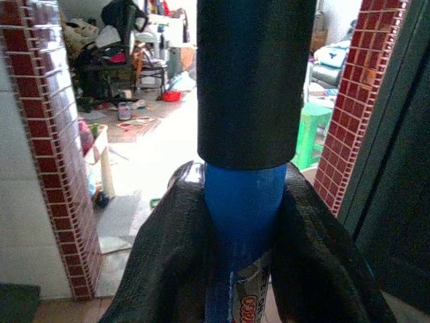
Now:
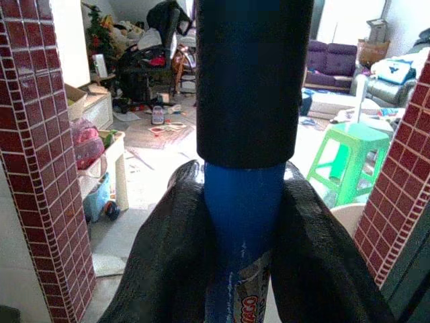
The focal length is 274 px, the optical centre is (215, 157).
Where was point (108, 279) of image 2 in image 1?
[112, 255]
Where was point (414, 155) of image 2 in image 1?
[349, 116]
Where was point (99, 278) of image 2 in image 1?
[104, 255]
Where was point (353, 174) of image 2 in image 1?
[308, 145]
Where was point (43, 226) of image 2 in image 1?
[65, 202]
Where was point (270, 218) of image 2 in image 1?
on the gripper
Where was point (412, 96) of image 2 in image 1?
[344, 73]
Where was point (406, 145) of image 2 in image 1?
[344, 110]
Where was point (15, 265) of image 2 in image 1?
[37, 243]
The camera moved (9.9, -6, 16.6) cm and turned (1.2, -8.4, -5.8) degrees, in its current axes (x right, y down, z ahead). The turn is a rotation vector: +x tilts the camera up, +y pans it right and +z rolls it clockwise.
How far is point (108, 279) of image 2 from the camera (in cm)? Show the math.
In image 1: (112, 255)
Lens distortion: small
Corrected for the turn = (112, 255) rotated by (-1.2, 8.4, 5.8) degrees = (146, 248)
Parallax in x = 146 - 108 = 38 px
Pixels from centre = 146 - 215 = -69 px
Depth = (focal length * move right - pixels from centre * move ahead) / parallax = (274 * 9.9 - (-69) * 16.6) / 38 = (2712.6 - (-1145.4)) / 38 = 3858 / 38 = 101.5 cm
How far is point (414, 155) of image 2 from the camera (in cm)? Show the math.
In image 1: (349, 116)
Lens distortion: small
Corrected for the turn = (349, 116) rotated by (-1.2, 8.4, 5.8) degrees = (406, 136)
Parallax in y = 136 - 155 = -19 px
Pixels from centre = 136 - 157 = -21 px
Depth = (focal length * move down - pixels from centre * move ahead) / parallax = (274 * (-6) - (-21) * 16.6) / (-19) = (-1644 - (-348.6)) / (-19) = -1295.4 / (-19) = 68.2 cm
